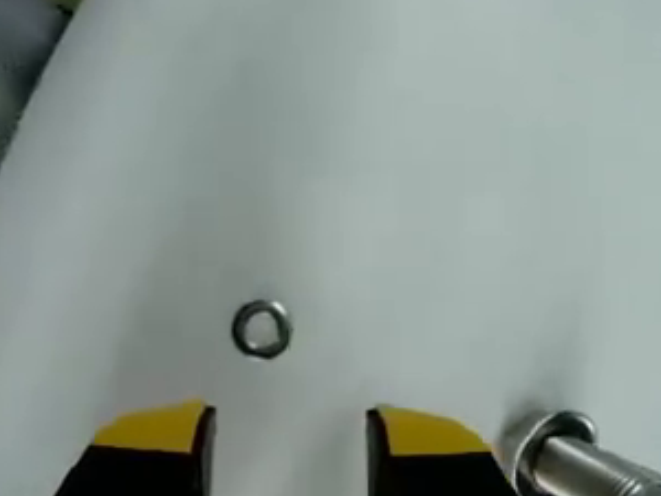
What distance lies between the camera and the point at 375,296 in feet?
0.503

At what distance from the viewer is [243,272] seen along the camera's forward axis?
0.151m

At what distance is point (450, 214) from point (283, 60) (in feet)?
0.268

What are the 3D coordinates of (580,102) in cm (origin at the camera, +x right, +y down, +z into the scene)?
(10.7, -5.7, 16.9)

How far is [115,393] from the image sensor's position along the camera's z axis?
0.142m

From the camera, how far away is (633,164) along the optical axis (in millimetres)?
169

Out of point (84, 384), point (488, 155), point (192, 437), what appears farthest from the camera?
point (488, 155)

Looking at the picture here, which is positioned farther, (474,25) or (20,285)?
(474,25)

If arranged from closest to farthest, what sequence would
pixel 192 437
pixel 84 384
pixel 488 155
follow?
pixel 192 437 < pixel 84 384 < pixel 488 155

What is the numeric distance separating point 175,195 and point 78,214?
0.122ft

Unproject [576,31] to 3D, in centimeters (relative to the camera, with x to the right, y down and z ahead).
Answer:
(11.4, -9.3, 17.4)

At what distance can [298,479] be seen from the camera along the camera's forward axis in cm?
14.4

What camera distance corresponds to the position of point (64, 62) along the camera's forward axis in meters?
0.154

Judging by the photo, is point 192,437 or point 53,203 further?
point 53,203

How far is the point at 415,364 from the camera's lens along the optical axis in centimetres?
15.2

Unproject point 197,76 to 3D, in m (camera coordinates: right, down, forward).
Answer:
(-0.048, -0.063, 0.157)

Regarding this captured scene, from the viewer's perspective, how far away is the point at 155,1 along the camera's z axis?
160mm

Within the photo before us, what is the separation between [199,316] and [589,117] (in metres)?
0.170

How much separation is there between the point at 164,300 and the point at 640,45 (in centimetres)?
24.0

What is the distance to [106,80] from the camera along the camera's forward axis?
154 mm

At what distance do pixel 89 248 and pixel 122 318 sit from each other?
0.090 ft

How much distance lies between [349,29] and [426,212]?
0.075m
